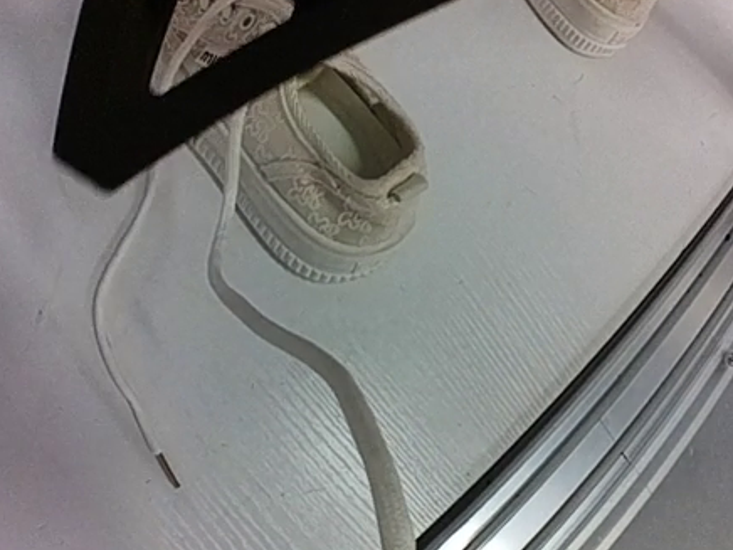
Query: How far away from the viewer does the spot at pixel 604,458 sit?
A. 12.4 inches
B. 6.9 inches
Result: A
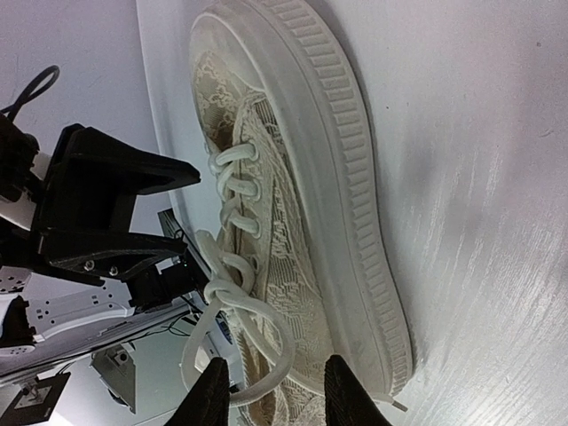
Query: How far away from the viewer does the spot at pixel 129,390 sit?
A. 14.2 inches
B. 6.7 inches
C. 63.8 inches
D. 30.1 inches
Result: D
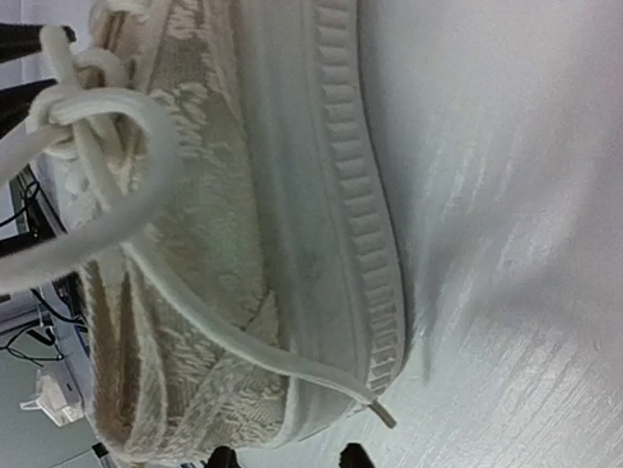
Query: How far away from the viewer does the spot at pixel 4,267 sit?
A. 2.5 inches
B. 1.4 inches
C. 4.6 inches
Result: A
